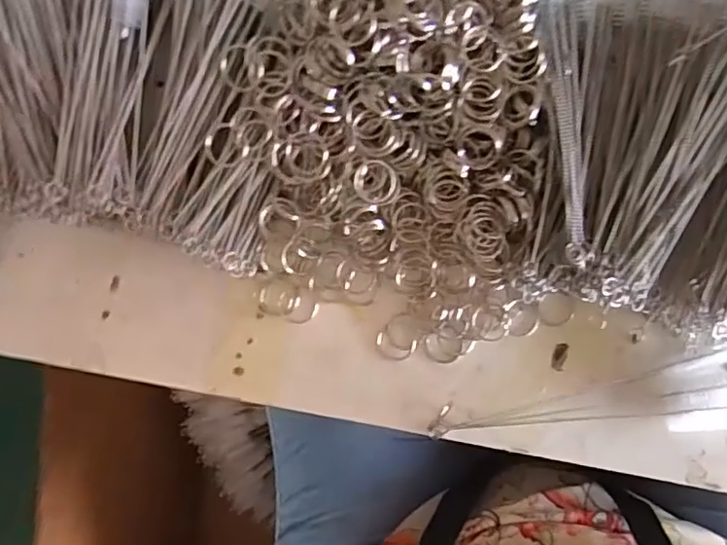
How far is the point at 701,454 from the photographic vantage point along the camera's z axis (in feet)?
1.132

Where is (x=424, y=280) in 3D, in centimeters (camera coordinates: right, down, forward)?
(4.1, 0.7, 37.8)

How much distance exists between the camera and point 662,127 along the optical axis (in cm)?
32.9

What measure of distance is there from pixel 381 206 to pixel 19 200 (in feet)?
0.697

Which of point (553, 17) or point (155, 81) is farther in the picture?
point (155, 81)

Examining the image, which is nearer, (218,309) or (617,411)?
(617,411)

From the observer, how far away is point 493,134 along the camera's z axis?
357mm

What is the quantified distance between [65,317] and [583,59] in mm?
360

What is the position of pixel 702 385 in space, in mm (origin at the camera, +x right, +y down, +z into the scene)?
(210, 70, 332)

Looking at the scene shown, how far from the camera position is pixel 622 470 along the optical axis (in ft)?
1.161

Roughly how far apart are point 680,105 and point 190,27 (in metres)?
0.286

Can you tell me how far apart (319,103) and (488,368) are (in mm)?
192

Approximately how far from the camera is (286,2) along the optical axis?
366mm

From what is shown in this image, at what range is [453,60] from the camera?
0.350m

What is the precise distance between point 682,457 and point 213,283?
0.326 m

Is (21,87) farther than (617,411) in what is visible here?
Yes

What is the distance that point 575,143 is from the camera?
34.2 centimetres

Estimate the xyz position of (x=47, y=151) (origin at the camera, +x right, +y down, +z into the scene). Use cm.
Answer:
(-18.0, -6.7, 38.5)

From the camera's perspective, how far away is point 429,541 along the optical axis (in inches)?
13.70

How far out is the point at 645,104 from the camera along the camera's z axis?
0.336 metres

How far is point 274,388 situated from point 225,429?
0.535 m
